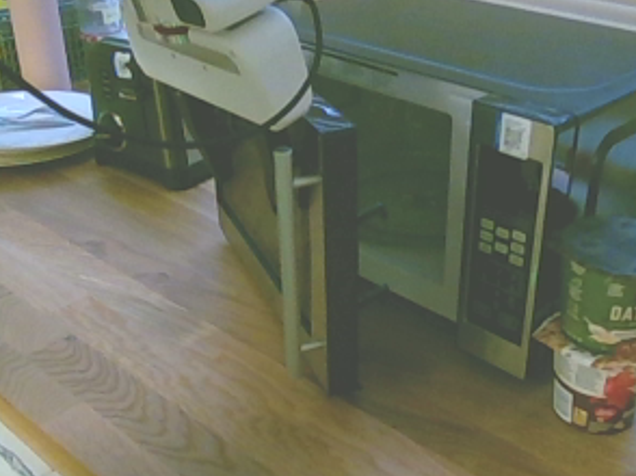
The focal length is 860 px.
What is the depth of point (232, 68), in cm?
59.7
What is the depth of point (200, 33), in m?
0.58
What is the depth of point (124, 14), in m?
0.68
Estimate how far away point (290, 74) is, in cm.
58.2
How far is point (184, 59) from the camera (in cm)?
64.3
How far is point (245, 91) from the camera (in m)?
0.60
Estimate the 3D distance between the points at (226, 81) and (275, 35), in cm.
6.2
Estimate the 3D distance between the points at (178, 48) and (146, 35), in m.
0.05
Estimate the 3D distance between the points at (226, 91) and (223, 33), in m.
0.07
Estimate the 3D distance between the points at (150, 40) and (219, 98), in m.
0.09
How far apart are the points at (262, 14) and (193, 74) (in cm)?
9.9
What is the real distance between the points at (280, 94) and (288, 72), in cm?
1.6
